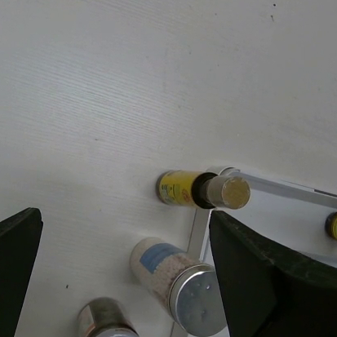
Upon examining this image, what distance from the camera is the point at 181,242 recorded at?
419mm

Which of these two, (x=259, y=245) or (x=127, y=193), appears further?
(x=127, y=193)

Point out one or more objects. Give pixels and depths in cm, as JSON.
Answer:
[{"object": "white bottle", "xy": [178, 280], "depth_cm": 26.7}]

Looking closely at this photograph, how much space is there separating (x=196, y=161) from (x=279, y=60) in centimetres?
19.5

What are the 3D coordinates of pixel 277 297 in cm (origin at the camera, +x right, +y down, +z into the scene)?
(2.6, 3.1, 7.8)

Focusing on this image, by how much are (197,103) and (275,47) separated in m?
0.150

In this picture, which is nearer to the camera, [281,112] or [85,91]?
[85,91]

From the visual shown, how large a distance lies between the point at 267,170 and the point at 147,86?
0.676 ft

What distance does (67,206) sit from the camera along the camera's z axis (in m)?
0.368

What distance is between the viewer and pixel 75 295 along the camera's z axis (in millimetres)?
369

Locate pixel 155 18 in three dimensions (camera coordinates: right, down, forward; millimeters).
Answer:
(-17, -191, 414)

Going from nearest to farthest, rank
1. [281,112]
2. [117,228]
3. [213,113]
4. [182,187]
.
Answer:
[182,187], [117,228], [213,113], [281,112]

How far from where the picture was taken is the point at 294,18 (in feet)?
1.603

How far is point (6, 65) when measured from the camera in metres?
0.349

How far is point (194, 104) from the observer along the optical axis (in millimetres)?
429

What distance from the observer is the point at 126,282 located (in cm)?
39.1

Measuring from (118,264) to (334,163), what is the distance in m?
0.357

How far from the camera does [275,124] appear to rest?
1.552 ft
